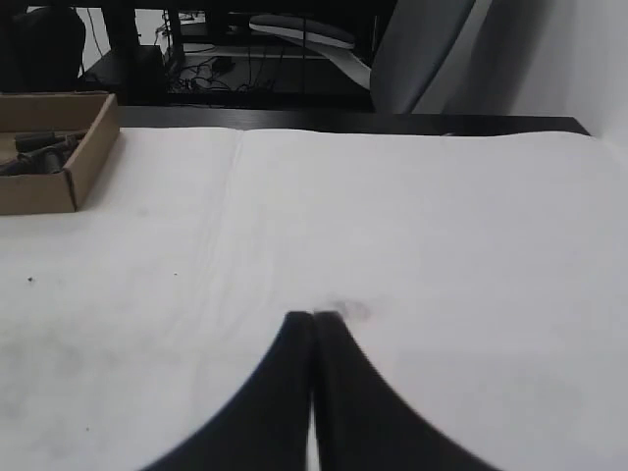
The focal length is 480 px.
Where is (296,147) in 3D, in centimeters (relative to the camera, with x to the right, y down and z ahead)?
(-1.9, -6.9, 50.0)

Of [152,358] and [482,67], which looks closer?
[152,358]

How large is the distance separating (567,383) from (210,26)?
3.219m

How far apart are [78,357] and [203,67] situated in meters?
2.704

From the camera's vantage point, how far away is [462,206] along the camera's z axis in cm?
42.0

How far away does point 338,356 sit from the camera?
0.093m

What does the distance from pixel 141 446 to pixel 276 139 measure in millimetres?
336

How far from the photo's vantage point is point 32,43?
1395mm

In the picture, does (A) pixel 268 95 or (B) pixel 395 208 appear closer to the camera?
(B) pixel 395 208

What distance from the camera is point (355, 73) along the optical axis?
1221 millimetres

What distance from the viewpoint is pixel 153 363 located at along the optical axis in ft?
0.926

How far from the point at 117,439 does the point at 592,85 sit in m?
0.575

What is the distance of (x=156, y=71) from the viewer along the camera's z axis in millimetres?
1916

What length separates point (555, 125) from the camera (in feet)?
1.837

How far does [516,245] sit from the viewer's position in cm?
37.8

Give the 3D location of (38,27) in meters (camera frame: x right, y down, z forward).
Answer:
(-0.804, -0.542, 1.416)

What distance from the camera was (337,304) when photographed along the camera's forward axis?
0.324m

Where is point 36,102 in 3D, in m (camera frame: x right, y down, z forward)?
(-0.284, -0.114, 0.497)

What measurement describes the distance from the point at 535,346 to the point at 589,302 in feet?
0.208

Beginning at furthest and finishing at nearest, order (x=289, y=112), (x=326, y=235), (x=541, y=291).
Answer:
(x=289, y=112)
(x=326, y=235)
(x=541, y=291)

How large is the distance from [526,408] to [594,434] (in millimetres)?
34

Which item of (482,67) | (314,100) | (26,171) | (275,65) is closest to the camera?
(26,171)

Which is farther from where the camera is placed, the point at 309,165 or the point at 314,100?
the point at 314,100
